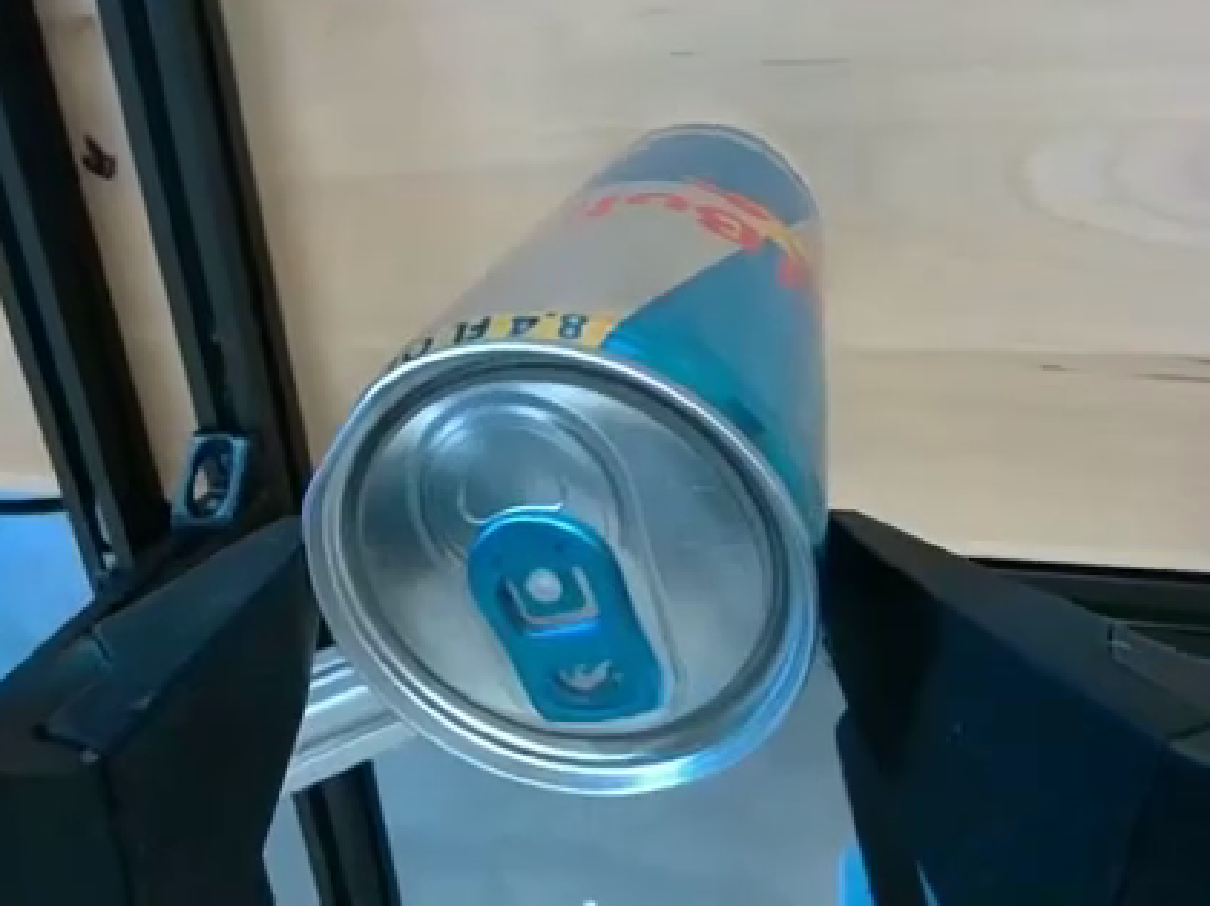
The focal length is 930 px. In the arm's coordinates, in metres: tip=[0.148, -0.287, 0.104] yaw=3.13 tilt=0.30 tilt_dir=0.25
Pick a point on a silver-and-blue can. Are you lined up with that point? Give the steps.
Silver-and-blue can: at (630, 562)
Going straight down, the gripper lands at: (578, 559)
Offset right in the picture ~ 0.008 m
Offset up in the picture ~ 0.006 m
Picture right, in the arm's axes = (cos(yaw), sin(yaw)) = (cos(3.13), sin(3.13)) = (-1.000, 0.012)
Picture up, in the arm's axes = (-sin(yaw), cos(yaw)) = (-0.012, -1.000)
Move = offset right * picture right + offset up * picture up = 0.008 * (-1.000, 0.012) + 0.006 * (-0.012, -1.000) = (-0.008, -0.006) m
New position = tip + move = (0.148, -0.287) + (-0.008, -0.006) = (0.140, -0.293) m
Distance to move = sqrt((-0.008)**2 + (-0.006)**2) = 0.010 m
Lined up (within 0.02 m)? 0.010 < 0.02, so yes
